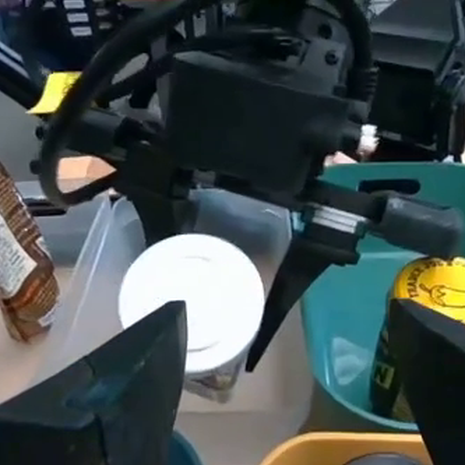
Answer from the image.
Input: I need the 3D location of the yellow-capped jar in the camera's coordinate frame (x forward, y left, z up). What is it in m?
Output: [0.182, -0.085, -0.021]
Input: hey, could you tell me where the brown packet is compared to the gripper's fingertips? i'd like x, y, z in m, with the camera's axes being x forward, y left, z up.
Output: [0.174, 0.157, 0.018]
